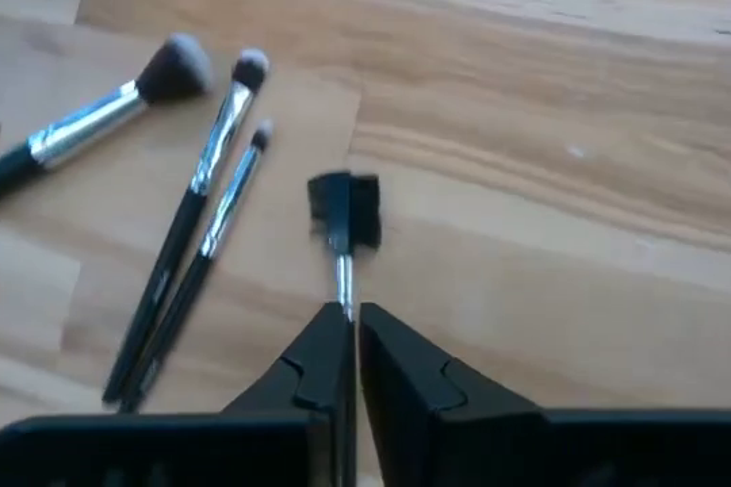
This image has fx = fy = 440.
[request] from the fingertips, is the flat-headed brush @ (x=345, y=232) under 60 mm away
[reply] Yep.
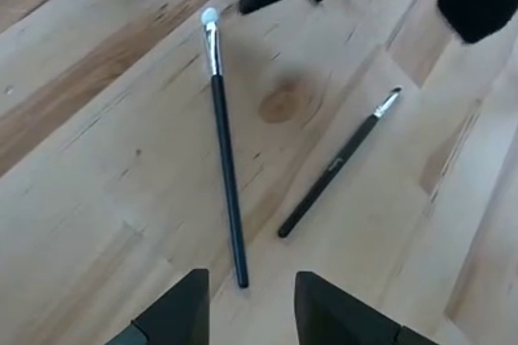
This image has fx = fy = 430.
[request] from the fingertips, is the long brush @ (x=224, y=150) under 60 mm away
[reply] Nope.
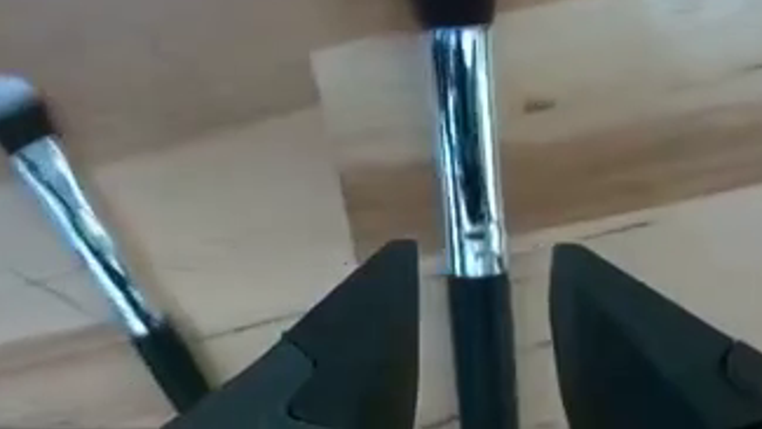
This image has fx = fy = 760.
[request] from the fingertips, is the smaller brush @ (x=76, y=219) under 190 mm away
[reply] Yep.
